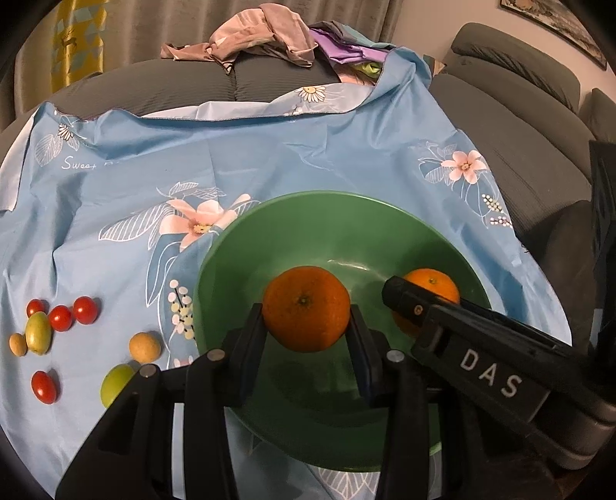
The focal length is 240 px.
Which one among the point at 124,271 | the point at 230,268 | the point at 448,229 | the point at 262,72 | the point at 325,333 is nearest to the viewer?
the point at 325,333

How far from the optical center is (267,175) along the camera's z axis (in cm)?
29.9

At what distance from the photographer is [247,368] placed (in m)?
0.073

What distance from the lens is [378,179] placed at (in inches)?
16.06

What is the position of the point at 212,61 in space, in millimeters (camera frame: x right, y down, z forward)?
(-218, -432, 373)

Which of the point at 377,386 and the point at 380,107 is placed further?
the point at 380,107

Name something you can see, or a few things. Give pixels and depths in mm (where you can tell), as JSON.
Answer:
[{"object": "blue flowered cloth", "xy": [269, 153]}, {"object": "green bowl", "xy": [239, 246], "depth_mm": 165}]

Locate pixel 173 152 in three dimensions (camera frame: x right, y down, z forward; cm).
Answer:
(-25.9, -18.9, 37.0)

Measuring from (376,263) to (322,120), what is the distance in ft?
1.209

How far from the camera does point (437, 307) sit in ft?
0.217

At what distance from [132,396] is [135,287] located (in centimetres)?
17.5

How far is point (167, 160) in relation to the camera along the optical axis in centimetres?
34.6

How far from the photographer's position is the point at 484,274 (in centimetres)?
29.4

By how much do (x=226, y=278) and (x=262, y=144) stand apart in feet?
1.111

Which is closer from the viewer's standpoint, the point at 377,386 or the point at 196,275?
the point at 377,386

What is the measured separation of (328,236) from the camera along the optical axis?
0.222m

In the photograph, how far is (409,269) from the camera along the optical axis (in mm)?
216

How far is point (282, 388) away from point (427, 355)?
11.9cm
